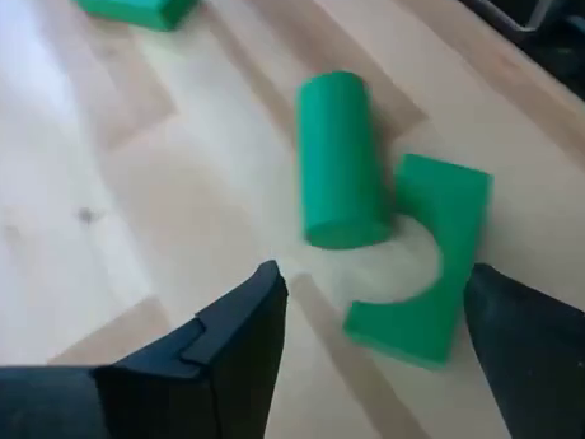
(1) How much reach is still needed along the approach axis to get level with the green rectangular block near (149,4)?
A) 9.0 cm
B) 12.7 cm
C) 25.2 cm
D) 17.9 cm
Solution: B
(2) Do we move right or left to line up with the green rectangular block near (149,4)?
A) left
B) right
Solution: A
